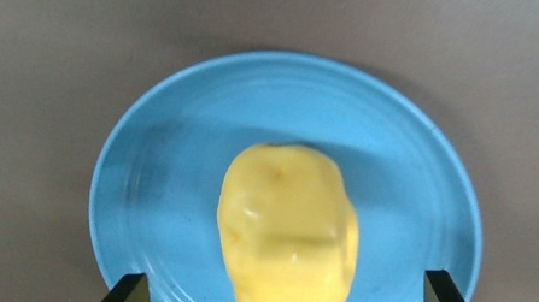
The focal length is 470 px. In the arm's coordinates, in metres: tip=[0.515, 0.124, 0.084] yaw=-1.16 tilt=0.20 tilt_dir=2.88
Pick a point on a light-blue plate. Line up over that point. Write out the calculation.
Light-blue plate: pixel (169, 151)
Spot straight below the gripper: (302, 236)
Error right in the image ≈ -0.076 m
Error up in the image ≈ 0.020 m
Image right, in the arm's axes = (cos(yaw), sin(yaw)) = (cos(-1.16), sin(-1.16)) = (0.399, -0.917)
Image up, in the arm's axes = (-sin(yaw), cos(yaw)) = (0.917, 0.399)
Move = error right × image right + error up × image up = -0.076 × (0.399, -0.917) + 0.020 × (0.917, 0.399) = (-0.012, 0.078) m
Goal = tip + move = (0.515, 0.124) + (-0.012, 0.078) = (0.503, 0.202) m
Length of the move = √((-0.012)² + 0.078²) = 0.079 m
Lined up before moving (within 0.02 m)? 0.079 ≥ 0.02, so no
